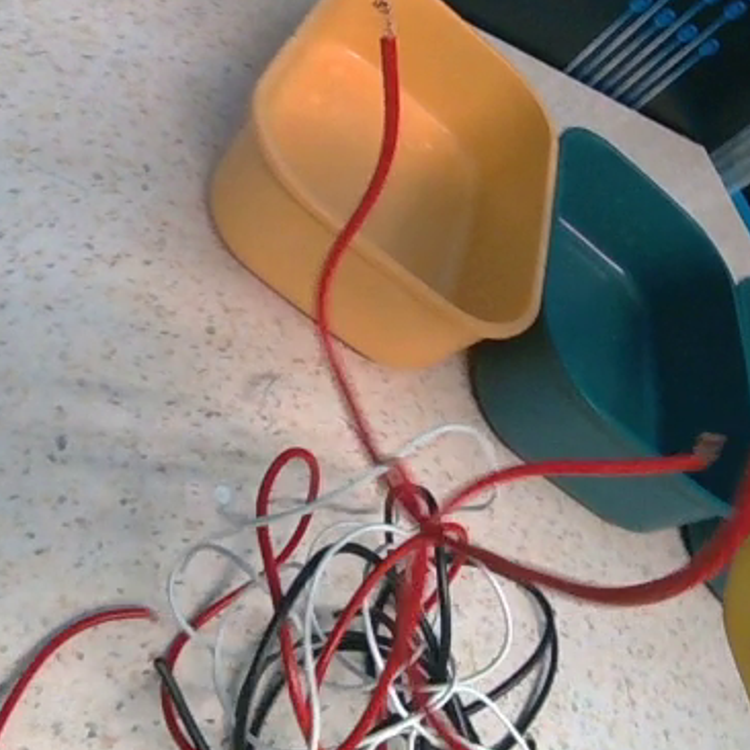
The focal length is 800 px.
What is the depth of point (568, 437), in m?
0.375
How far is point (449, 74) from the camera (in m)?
0.511
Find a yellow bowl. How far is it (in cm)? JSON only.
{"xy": [478, 234], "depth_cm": 47.0}
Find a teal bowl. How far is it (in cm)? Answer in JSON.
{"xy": [621, 347], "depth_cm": 52.5}
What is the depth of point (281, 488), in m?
0.316
